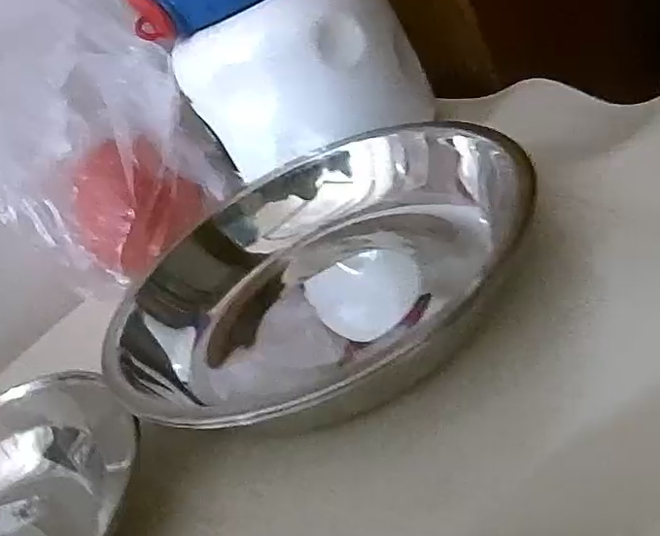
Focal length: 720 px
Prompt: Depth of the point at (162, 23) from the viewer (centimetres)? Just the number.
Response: 31.7

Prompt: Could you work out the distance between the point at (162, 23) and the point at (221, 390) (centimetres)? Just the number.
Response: 17.9

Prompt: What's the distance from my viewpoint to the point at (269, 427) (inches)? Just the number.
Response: 8.4

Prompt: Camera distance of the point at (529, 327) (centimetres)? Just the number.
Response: 21.3

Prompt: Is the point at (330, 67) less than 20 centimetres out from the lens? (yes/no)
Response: No.

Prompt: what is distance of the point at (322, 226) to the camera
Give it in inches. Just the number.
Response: 11.6

